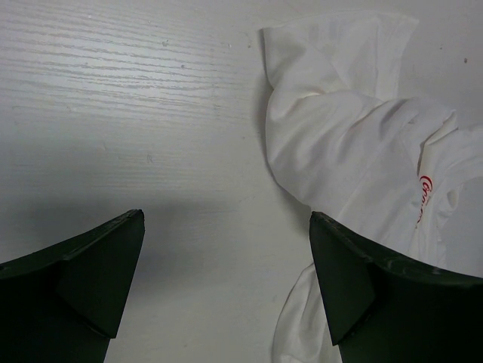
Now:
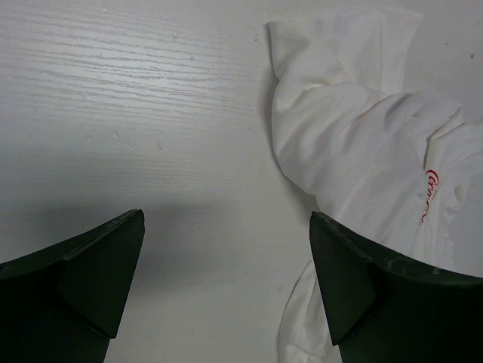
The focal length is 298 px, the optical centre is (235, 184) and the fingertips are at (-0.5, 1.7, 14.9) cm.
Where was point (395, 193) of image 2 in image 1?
[390, 202]
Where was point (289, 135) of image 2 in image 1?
[284, 144]
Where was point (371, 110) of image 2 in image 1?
[367, 117]
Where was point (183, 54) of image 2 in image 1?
[173, 62]
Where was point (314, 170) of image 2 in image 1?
[309, 180]
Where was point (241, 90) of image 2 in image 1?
[234, 98]
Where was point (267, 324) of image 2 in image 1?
[261, 334]
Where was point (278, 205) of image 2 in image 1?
[273, 214]
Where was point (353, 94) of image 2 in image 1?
[348, 102]
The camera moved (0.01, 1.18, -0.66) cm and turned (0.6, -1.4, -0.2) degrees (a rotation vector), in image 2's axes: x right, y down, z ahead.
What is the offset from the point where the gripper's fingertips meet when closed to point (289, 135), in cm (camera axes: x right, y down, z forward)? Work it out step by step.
Same point in image 1: (284, 144)
Lens distortion: small, but the point shifts too little to triangulate reliably
Depth by eye ≈ 25.1 cm
Right of the camera = (x - centre x) × depth / focal length = (289 - 235) × 25.1 / 298 = 4.5 cm
Down from the camera = (y - centre y) × depth / focal length = (135 - 184) × 25.1 / 298 = -4.1 cm
From the fingertips = (right, down, depth) - fingertips = (4.5, -4.1, 25.1) - (-0.5, 1.7, 14.9) = (5.0, -5.8, 10.2) cm
Would the fingertips close on that exact spot? no
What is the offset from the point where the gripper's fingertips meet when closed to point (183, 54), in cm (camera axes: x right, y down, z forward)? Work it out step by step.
Same point in image 1: (173, 62)
Lens distortion: small
Without the rotation = (173, 62) rotated by (-0.6, 1.4, 0.2) degrees = (181, 66)
Shift in y = 66 - 54 = 12 px
Pixels from centre = 66 - 184 = -118 px
Depth = (focal length × move down - pixels from centre × move ahead) / shift = (298 × 1.18 - (-118) × (-0.66)) / 12 = (351.64 - 77.88) / 12 = 273.76 / 12 = 22.8 cm
Right of the camera ≈ -4.1 cm
Down from the camera ≈ -10.1 cm
From the fingertips = (right, down, depth) - fingertips = (-4.1, -10.1, 22.8) - (-0.5, 1.7, 14.9) = (-3.6, -11.8, 7.9) cm
Would the fingertips close on that exact spot? no
